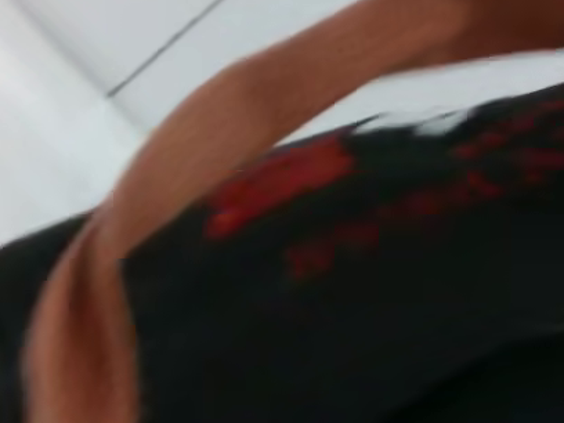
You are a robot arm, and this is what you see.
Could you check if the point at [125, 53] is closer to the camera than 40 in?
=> yes
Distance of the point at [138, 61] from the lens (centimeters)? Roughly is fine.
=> about 71 cm
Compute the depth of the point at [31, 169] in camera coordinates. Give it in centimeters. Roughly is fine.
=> about 52 cm
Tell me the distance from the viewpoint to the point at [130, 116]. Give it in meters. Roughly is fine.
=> about 0.73 m
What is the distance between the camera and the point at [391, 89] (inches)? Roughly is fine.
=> about 29 in
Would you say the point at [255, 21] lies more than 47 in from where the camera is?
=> no
